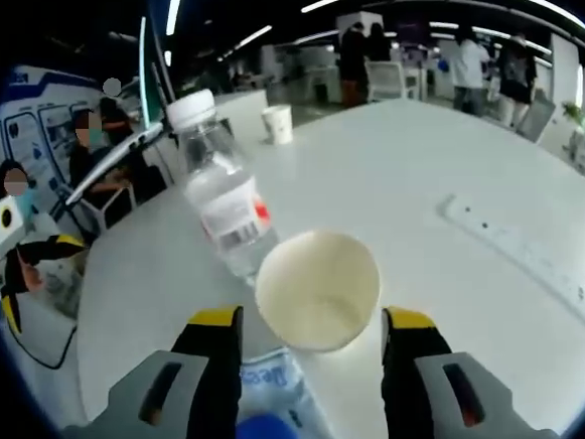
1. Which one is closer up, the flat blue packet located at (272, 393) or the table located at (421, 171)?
flat blue packet
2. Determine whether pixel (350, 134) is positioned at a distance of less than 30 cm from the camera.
no
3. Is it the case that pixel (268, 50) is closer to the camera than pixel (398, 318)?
no
